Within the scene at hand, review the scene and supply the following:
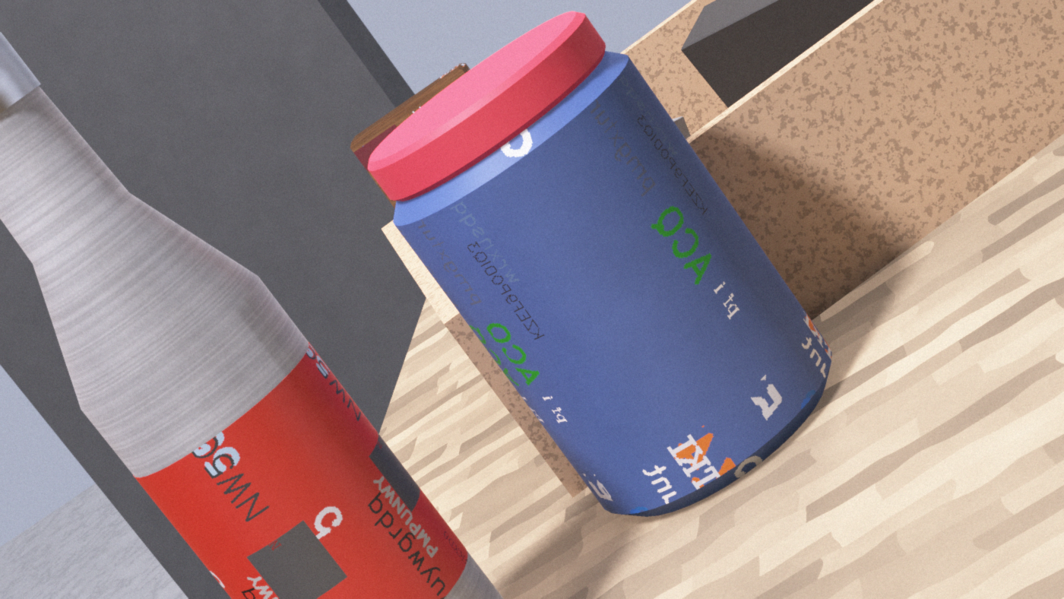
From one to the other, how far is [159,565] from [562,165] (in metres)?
3.933

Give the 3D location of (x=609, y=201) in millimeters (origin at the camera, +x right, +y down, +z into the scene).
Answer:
(22, -28, 595)

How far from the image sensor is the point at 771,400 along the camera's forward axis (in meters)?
0.613

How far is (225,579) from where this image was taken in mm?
560

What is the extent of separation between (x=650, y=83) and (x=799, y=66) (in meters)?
0.252

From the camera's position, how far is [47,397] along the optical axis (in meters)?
3.017

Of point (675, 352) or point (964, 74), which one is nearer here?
point (675, 352)

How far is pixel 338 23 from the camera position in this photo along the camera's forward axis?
2849 mm

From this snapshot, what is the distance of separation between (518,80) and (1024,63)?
0.205m

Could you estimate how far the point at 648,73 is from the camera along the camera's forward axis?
3.070 feet

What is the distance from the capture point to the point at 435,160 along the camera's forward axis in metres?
0.595

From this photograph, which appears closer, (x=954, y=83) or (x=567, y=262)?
(x=567, y=262)

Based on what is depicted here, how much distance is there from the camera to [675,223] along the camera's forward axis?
1.981ft

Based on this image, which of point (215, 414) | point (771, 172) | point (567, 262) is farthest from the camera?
point (771, 172)

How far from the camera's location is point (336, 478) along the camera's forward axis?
1.804 feet

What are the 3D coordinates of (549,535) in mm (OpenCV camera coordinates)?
(6, 78, 682)

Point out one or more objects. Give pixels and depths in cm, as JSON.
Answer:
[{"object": "jar", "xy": [604, 270], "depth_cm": 59.6}]

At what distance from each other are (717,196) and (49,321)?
247.7 centimetres
